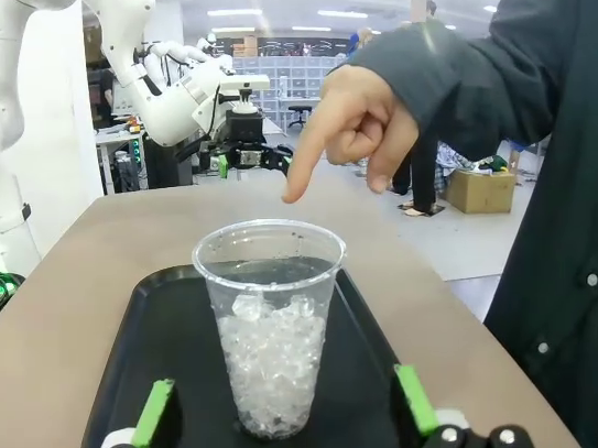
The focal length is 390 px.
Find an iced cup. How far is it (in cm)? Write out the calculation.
Location: (269, 270)
Opposite edges: (236, 405), (276, 220)
Size in the image = √((276 - 236)² + (405 - 220)²) = 189 px
Physical size ≈ 13.5 cm
Depth = focal length · physical size / size in the image = 390 · 13.5 / 189 = 27.9 cm
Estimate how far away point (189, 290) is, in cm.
48.8
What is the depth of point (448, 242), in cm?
266.6
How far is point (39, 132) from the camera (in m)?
1.54
